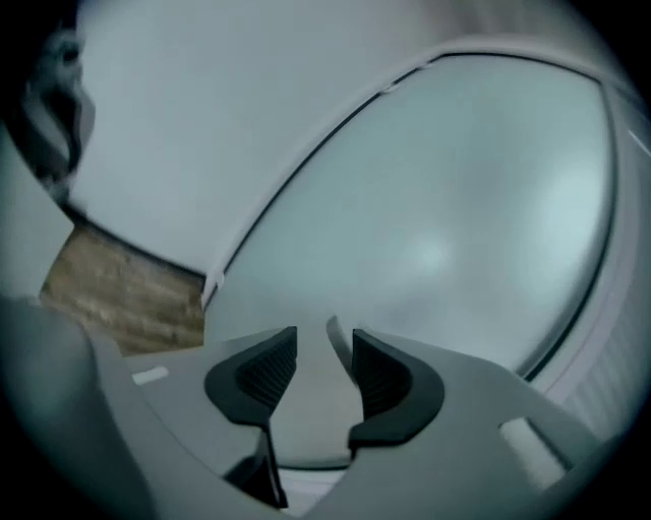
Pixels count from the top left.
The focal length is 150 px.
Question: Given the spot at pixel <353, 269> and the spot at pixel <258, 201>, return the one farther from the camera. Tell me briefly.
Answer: The spot at pixel <258, 201>, I'd say.

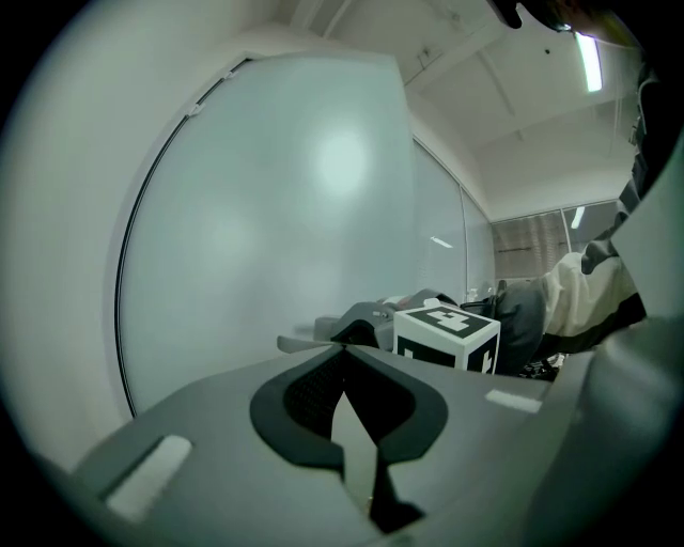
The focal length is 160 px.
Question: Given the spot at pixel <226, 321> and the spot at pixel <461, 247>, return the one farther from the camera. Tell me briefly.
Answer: The spot at pixel <461, 247>, I'd say.

